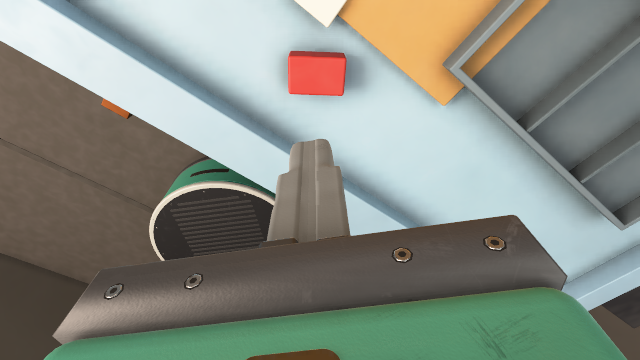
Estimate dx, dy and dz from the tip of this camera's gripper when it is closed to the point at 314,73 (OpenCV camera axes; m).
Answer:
(-0.002, -0.098, 0.154)

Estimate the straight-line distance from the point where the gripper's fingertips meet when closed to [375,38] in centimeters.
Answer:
21.0

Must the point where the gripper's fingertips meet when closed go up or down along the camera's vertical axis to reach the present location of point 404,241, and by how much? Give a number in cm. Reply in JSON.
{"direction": "down", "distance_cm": 2.7}

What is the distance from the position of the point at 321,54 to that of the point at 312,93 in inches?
1.58

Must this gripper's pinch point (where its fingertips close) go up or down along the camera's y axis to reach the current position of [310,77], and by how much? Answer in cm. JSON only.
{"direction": "up", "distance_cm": 9.4}

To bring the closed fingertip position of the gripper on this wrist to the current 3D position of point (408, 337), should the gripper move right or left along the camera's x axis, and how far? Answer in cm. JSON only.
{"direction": "right", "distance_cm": 1.9}

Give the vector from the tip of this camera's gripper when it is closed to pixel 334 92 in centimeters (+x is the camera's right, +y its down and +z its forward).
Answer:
(1.9, -8.1, 16.6)

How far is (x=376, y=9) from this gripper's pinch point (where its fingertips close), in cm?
21.4

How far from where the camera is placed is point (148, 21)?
0.31 m

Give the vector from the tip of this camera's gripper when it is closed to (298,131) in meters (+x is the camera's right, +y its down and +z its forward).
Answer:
(-0.023, -0.048, 0.221)

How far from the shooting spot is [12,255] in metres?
1.56

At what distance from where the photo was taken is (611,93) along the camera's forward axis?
0.36 m

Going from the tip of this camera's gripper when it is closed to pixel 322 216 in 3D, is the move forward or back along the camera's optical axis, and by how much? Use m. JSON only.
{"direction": "back", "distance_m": 0.059}

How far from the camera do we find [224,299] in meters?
0.07

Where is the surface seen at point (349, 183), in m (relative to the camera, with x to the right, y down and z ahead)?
(0.040, 0.005, 0.420)

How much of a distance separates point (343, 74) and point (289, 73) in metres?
0.06

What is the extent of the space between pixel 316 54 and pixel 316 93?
0.04 meters

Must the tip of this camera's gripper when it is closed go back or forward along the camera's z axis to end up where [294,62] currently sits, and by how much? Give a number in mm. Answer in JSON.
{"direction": "forward", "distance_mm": 148}

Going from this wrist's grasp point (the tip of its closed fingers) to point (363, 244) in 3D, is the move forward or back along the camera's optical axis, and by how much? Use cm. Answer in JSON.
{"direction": "back", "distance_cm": 8.9}

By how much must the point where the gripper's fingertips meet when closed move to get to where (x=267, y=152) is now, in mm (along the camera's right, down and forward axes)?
(-59, -20, 202)
